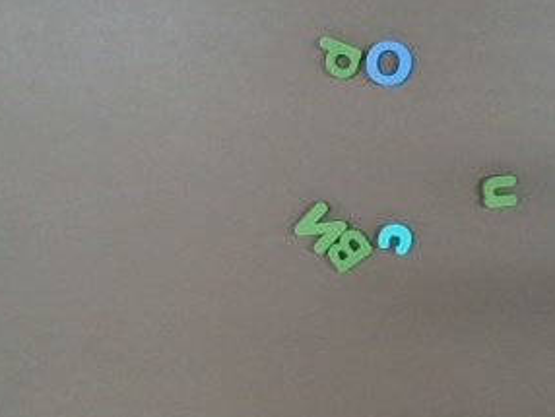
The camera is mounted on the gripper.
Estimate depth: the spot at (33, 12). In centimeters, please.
about 55.5 centimeters

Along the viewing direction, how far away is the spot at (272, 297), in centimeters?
about 58.6 centimeters

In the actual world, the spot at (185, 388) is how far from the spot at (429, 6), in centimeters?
about 34.9 centimeters

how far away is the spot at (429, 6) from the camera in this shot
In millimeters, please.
about 544 millimeters

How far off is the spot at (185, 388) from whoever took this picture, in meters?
about 0.601 meters

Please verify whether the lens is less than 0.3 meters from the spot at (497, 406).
no

